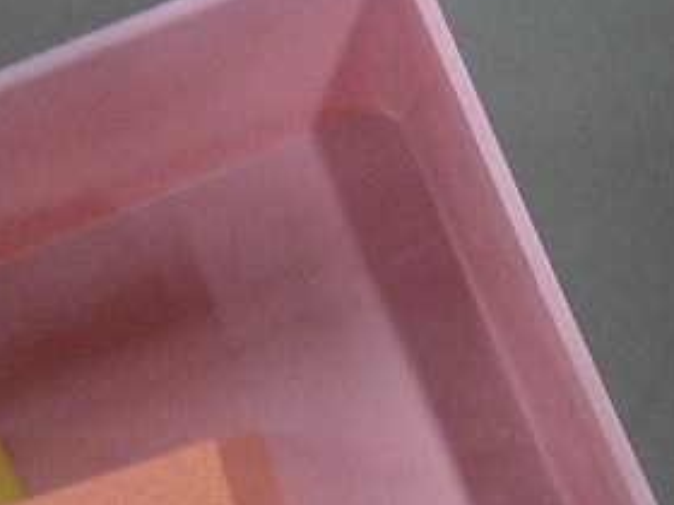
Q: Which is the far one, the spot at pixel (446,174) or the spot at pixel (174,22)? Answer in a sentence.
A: The spot at pixel (446,174) lies farther out.
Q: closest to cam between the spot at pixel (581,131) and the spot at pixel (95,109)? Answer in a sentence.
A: The spot at pixel (95,109) is nearer.
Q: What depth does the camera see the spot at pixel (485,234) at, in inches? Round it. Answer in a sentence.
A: The spot at pixel (485,234) sits about 11 inches away.
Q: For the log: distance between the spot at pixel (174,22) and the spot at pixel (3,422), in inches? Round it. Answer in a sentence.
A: It's about 6 inches.
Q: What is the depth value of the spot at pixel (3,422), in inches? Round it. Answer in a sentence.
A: I'd estimate 13 inches.
